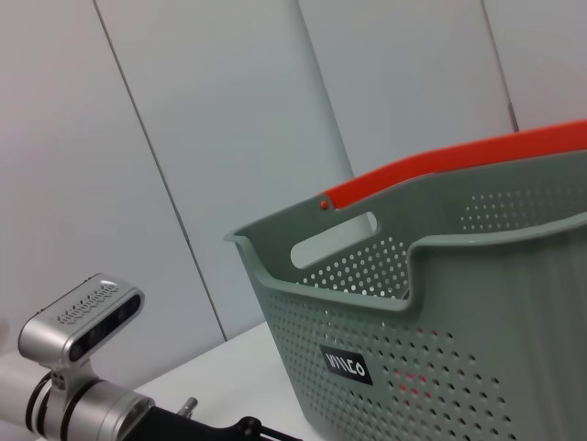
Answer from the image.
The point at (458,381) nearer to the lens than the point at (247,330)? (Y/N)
Y
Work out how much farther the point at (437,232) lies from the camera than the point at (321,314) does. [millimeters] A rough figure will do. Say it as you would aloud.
Two hundred twenty-seven millimetres
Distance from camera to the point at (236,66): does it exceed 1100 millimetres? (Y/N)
N
